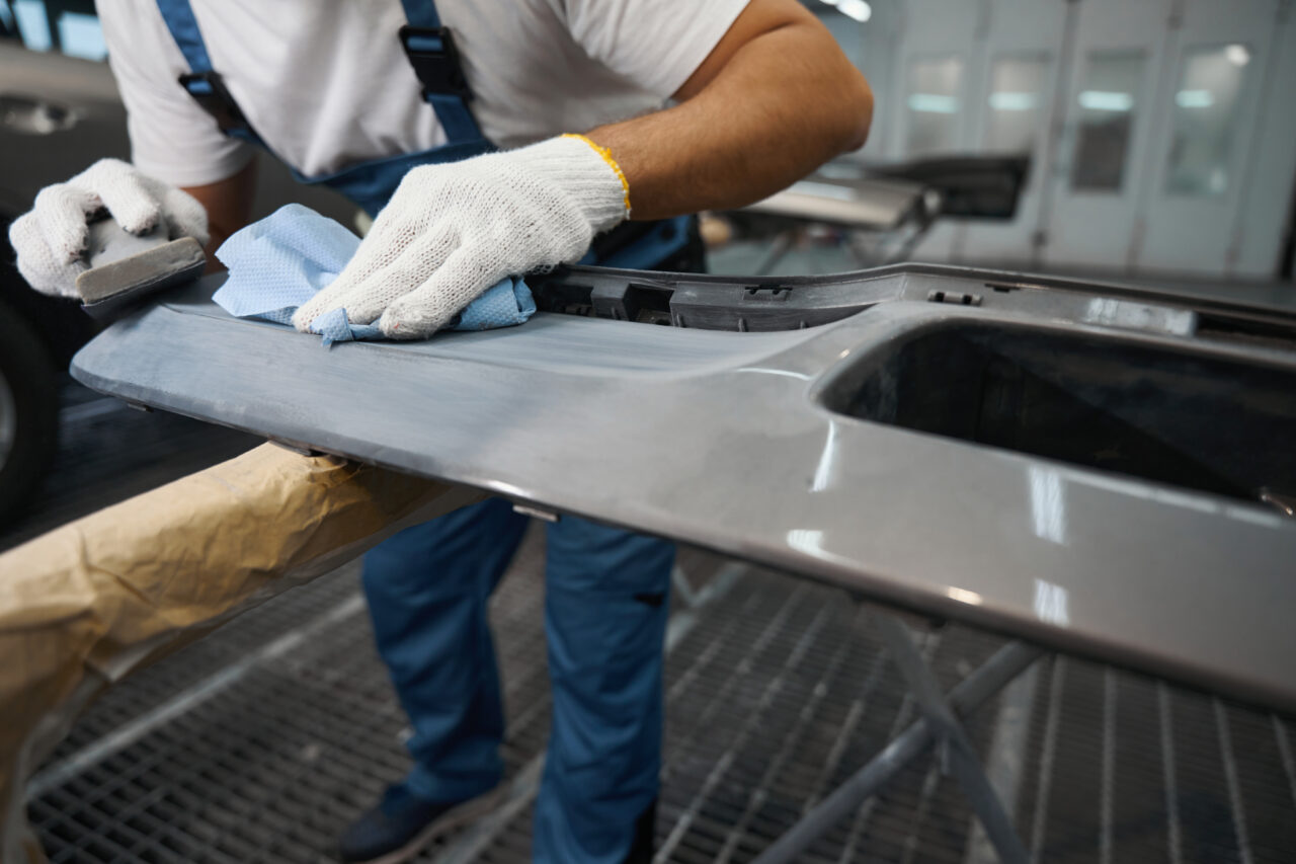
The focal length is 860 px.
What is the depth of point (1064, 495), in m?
0.308
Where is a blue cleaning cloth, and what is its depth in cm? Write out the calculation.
Pixel: (315, 263)
Opposite edges: (217, 255), (533, 313)
Span in pixels = sqrt((533 - 217)^2 + (313 - 255)^2) = 321 px
Actual span ≈ 19.5 cm
Distance = focal length * actual span / span in pixels = 860 * 19.5 / 321 = 52.2 cm
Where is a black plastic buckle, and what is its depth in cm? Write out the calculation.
Pixel: (434, 61)
Opposite edges: (408, 24), (464, 98)
Span in pixels = sqrt((464 - 408)^2 + (98 - 24)^2) = 93 px
Actual span ≈ 6.7 cm
Distance = focal length * actual span / span in pixels = 860 * 6.7 / 93 = 62.0 cm
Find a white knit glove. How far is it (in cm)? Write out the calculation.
Pixel: (475, 234)
Opposite edges: (293, 322), (615, 164)
Span in pixels = sqrt((615 - 293)^2 + (322 - 164)^2) = 359 px
Actual span ≈ 21.2 cm
Distance = focal length * actual span / span in pixels = 860 * 21.2 / 359 = 50.8 cm
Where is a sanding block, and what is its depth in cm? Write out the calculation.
Pixel: (134, 267)
Opposite edges: (77, 285), (201, 246)
Span in pixels = sqrt((201 - 77)^2 + (285 - 246)^2) = 130 px
Actual span ≈ 8.1 cm
Distance = focal length * actual span / span in pixels = 860 * 8.1 / 130 = 53.6 cm
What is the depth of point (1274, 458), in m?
0.402
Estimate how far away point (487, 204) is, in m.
0.511
